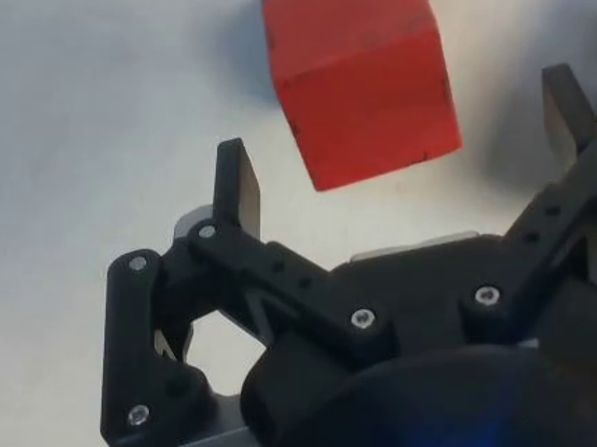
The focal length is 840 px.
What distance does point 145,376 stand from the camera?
0.15 m

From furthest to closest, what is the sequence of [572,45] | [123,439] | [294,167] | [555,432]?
[294,167], [572,45], [123,439], [555,432]

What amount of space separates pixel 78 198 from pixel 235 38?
9.5 centimetres

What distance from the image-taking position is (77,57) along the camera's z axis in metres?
0.29

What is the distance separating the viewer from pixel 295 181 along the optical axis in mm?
341

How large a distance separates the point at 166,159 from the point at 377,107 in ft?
0.34

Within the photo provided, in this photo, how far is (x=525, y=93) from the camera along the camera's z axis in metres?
0.32

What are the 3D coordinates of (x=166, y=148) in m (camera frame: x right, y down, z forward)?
(-0.050, -0.029, 0.323)

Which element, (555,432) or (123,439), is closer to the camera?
(555,432)

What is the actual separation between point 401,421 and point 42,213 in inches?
10.12

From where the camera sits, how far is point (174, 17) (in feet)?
0.94

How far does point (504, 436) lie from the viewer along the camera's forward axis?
10.7 centimetres

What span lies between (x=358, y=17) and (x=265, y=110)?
71 mm

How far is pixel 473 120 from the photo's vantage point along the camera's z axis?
327 mm

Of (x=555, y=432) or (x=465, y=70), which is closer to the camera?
(x=555, y=432)

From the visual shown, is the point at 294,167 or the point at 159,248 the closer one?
the point at 294,167

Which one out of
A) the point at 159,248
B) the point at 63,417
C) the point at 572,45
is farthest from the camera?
the point at 63,417

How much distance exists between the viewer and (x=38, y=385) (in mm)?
418

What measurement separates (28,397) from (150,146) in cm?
17.4

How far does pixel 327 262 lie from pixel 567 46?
13.4 cm

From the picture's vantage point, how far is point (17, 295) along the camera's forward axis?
14.64 inches

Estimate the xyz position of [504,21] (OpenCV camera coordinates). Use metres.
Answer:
(0.072, -0.070, 0.298)

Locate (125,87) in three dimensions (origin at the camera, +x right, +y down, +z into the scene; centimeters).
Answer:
(-6.1, -4.9, 30.2)
